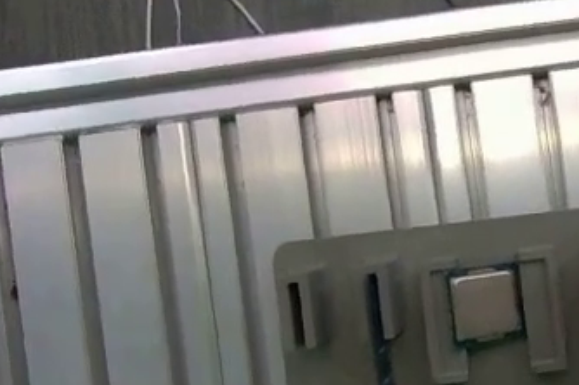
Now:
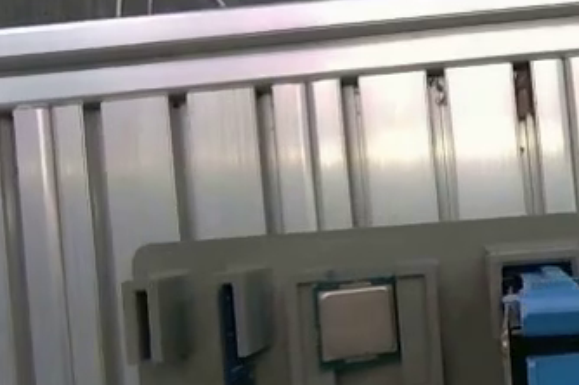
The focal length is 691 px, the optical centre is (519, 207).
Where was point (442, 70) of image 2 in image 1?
[547, 73]
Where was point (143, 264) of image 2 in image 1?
[283, 261]
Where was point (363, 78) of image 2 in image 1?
[475, 83]
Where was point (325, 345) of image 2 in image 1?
[458, 327]
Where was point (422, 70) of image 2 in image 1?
[528, 73]
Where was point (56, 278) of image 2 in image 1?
[202, 277]
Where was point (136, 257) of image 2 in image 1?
[276, 255]
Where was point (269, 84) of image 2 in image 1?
[389, 91]
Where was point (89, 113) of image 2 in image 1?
[224, 125]
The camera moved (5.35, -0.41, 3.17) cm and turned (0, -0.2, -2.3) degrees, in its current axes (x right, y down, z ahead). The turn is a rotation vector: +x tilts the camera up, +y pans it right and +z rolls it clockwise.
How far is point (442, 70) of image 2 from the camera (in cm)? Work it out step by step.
In image 1: (547, 73)
Lens distortion: small
With the camera's turn undone = (547, 73) rotated by (0, 0.2, 2.3) degrees = (555, 74)
Disparity in x = 555 − 442 = 113 px
Pixels from centre = 555 − 519 = 36 px
Depth = (focal length × move right − pixels from centre × move ahead) / disparity = (691 × 5.35 − 36 × 3.17) / 113 = (3696.85 − 114.12) / 113 = 3582.73 / 113 = 31.7 cm
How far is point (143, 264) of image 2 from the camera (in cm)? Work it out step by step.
In image 1: (283, 261)
Lens distortion: small
With the camera's turn undone = (283, 261) rotated by (0, 0.2, 2.3) degrees = (284, 251)
Disparity in x = 284 − 143 = 141 px
Pixels from centre = 284 − 519 = -235 px
Depth = (focal length × move right − pixels from centre × move ahead) / disparity = (691 × 5.35 − (-235) × 3.17) / 141 = (3696.85 − (-744.95)) / 141 = 4441.8 / 141 = 31.5 cm
